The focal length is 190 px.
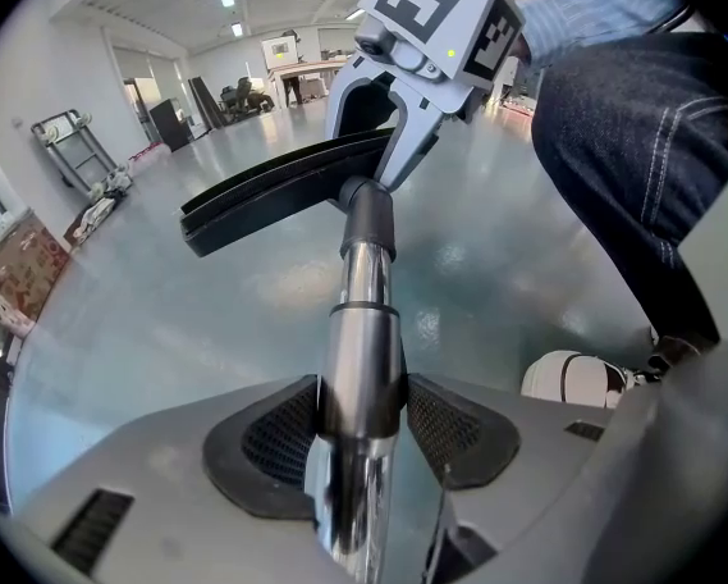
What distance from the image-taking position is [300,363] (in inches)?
7.05

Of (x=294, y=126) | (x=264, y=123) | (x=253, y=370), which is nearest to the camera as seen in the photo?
(x=253, y=370)

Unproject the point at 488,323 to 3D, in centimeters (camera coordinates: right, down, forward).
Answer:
(13.5, 3.5, 19.0)

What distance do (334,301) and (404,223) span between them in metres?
0.159

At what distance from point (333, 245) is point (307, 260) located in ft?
0.133

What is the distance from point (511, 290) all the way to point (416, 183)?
253mm

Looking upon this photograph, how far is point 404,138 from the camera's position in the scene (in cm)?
12.8

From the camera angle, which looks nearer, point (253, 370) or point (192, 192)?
point (253, 370)

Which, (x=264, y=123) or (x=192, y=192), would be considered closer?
(x=192, y=192)

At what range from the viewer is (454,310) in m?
0.200

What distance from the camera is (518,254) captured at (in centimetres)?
23.7

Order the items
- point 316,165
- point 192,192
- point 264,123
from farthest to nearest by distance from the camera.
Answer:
point 264,123 > point 192,192 > point 316,165

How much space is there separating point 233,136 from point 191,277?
51.47 inches

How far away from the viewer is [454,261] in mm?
233

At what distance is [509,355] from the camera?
6.76 inches

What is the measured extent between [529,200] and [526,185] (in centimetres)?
7.9

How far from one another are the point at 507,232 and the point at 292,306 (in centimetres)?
33.0

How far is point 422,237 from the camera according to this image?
0.843 feet

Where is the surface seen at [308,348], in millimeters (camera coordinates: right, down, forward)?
(-54, 57, 186)

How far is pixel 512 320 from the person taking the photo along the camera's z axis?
0.189m

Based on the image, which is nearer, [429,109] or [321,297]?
[429,109]

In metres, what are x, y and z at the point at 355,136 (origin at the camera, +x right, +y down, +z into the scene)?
(-0.008, -0.147, 0.152)

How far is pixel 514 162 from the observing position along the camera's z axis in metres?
0.407
